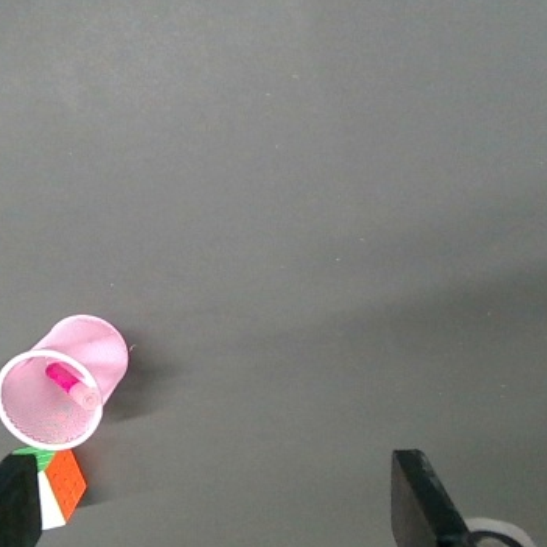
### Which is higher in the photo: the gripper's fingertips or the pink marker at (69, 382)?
The pink marker at (69, 382).

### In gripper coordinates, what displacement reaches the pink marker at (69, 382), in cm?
Left by 15 cm, down by 7 cm, forward by 35 cm.

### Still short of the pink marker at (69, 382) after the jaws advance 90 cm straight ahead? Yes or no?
No.

